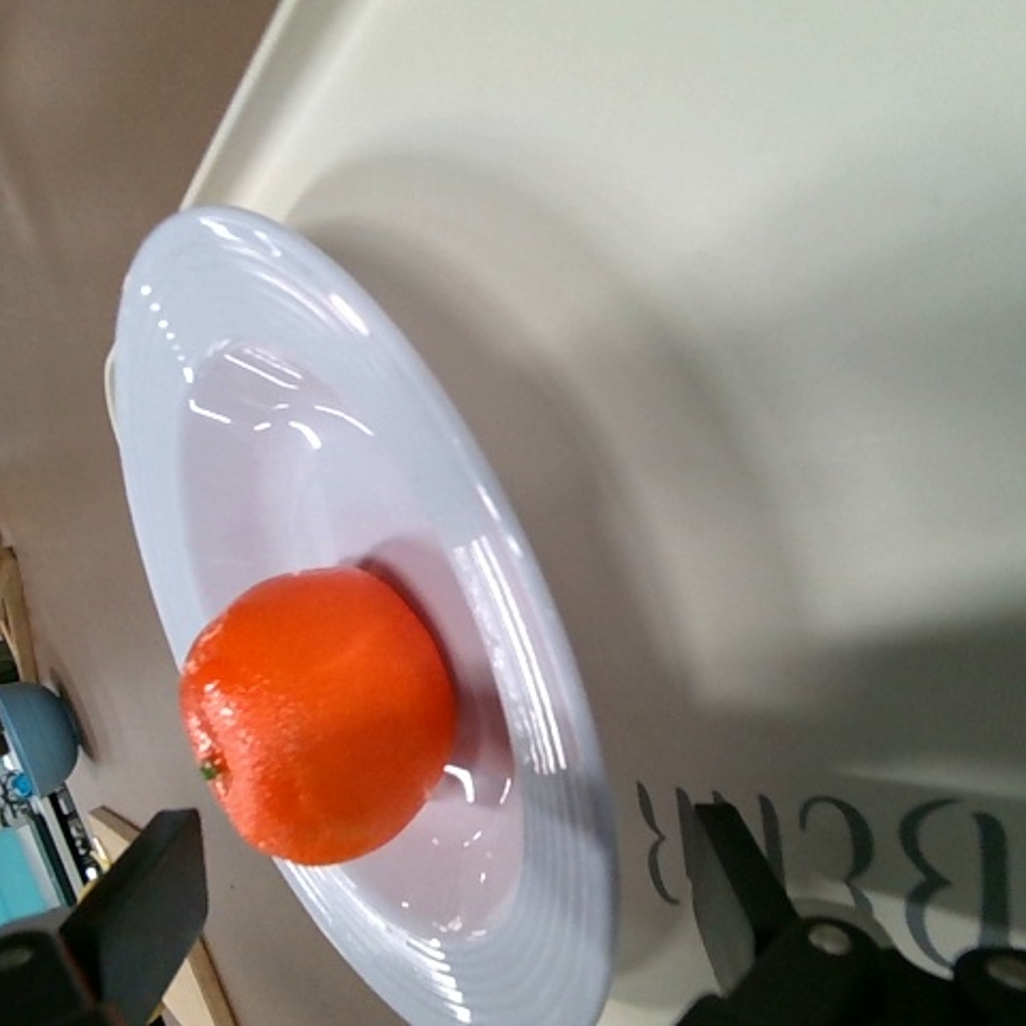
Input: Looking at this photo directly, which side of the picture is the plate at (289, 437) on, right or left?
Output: left
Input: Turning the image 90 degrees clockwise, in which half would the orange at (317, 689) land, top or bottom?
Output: top
